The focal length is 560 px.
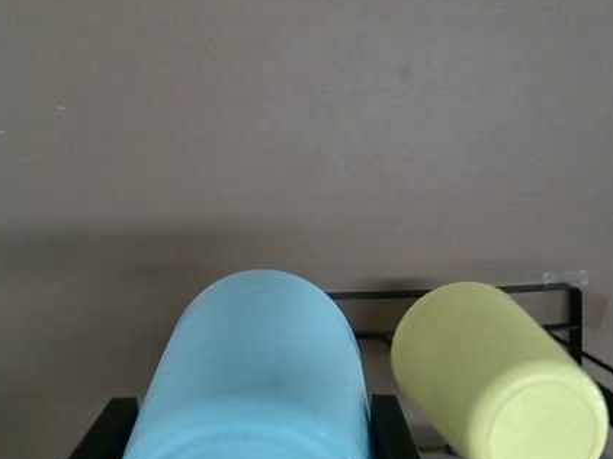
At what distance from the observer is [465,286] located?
292mm

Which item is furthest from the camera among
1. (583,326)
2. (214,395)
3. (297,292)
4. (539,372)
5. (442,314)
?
(583,326)

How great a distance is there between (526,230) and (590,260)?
0.050m

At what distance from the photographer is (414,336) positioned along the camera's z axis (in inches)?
10.81

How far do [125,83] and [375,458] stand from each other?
11.31 inches

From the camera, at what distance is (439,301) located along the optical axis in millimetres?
282

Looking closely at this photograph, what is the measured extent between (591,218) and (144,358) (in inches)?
12.28

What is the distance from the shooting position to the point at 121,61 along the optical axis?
0.344 meters

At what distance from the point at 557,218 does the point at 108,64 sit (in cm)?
30.9

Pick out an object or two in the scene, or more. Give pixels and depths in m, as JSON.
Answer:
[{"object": "light blue cup", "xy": [250, 411], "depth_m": 0.120}, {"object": "yellow cup", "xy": [496, 384], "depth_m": 0.215}]

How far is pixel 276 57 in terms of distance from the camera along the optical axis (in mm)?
352

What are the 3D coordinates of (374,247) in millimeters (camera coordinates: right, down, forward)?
(44, 12, 372)

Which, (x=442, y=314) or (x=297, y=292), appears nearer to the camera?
(x=297, y=292)

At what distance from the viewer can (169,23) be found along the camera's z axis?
0.344 metres

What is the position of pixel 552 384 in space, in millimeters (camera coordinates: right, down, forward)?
(91, 57, 212)

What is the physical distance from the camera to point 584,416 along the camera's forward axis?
215mm

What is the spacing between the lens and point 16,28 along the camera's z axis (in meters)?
0.337

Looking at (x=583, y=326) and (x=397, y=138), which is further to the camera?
(x=583, y=326)
